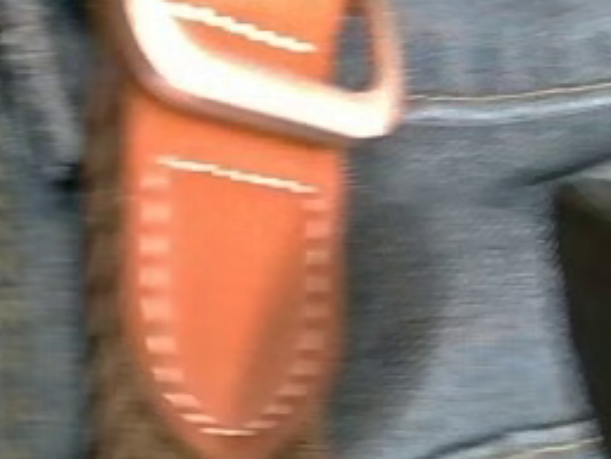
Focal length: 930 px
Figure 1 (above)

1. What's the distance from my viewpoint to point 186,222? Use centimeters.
about 9.5cm
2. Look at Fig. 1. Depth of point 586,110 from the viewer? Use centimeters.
about 15.4cm
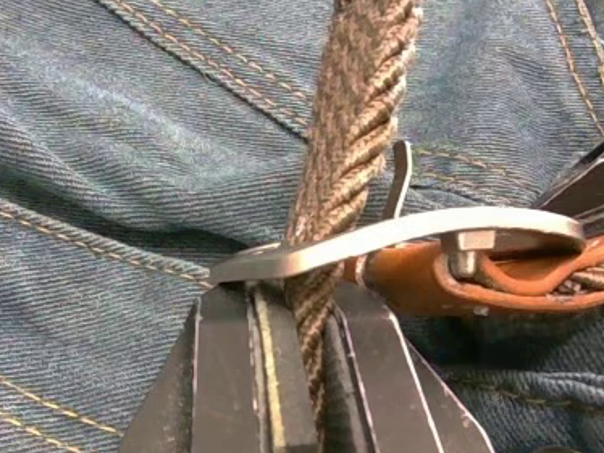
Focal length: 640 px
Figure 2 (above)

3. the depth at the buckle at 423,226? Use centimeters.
about 7.2cm
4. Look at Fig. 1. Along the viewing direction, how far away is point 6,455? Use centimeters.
about 9.0cm
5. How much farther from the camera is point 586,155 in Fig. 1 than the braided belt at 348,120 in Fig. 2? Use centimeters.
7.5cm
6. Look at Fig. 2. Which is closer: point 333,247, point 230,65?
point 333,247
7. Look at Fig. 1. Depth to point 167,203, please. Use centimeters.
about 9.4cm
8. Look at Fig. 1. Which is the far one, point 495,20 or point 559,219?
point 495,20
